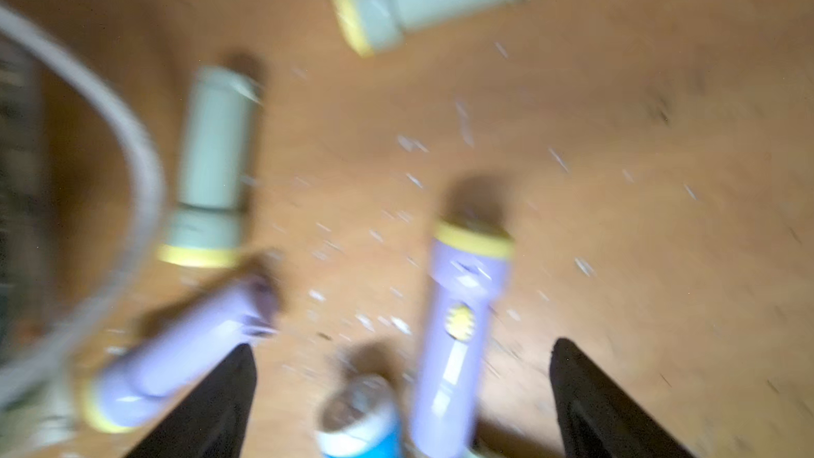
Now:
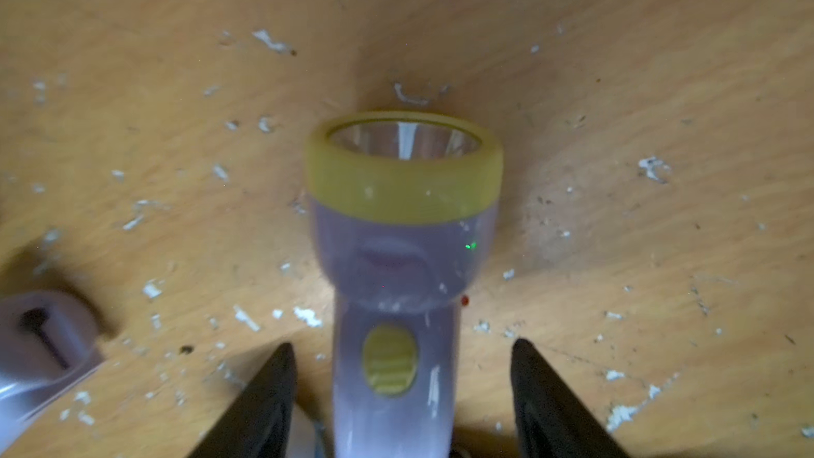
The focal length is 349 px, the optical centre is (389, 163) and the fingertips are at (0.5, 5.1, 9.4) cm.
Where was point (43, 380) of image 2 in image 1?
[260, 320]
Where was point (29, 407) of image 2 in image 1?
[247, 333]
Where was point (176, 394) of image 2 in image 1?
[305, 369]
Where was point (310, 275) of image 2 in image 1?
[406, 299]
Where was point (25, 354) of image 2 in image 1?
[255, 303]
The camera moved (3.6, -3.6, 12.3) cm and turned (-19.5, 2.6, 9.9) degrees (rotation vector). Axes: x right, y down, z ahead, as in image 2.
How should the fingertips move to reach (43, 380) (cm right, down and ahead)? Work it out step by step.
In image 1: (260, 320)
Lens distortion: small
Corrected for the turn = (260, 320) rotated by (19.5, -2.6, -9.9) degrees = (272, 213)
Parallax in x = 272 − 43 = 229 px
Pixels from centre = 272 − 389 = -117 px
Depth = (focal length × move right − pixels from centre × move ahead) ÷ parallax = (349 × 3.6 − (-117) × 12.3) ÷ 229 = (1256.4 − (-1439.1)) ÷ 229 = 2695.5 ÷ 229 = 11.8 cm
Right of the camera ≈ -11.7 cm
Down from the camera ≈ 6.9 cm
Offset = (right, down, depth) − fingertips = (-11.7, 6.9, 11.8) − (0.5, 5.1, 9.4) = (-12.2, 1.8, 2.4) cm
Is that point where the fingertips would close? no
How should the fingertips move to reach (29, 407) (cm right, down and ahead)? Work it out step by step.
In image 1: (247, 333)
Lens distortion: small
Corrected for the turn = (247, 333) rotated by (19.5, -2.6, -9.9) degrees = (263, 225)
Parallax in x = 263 − 29 = 234 px
Pixels from centre = 263 − 389 = -126 px
Depth = (focal length × move right − pixels from centre × move ahead) ÷ parallax = (349 × 3.6 − (-126) × 12.3) ÷ 234 = (1256.4 − (-1549.8)) ÷ 234 = 2806.2 ÷ 234 = 12.0 cm
Right of the camera ≈ -12.4 cm
Down from the camera ≈ 7.8 cm
Offset = (right, down, depth) − fingertips = (-12.4, 7.8, 12.0) − (0.5, 5.1, 9.4) = (-12.9, 2.7, 2.6) cm
Is that point where the fingertips would close? no
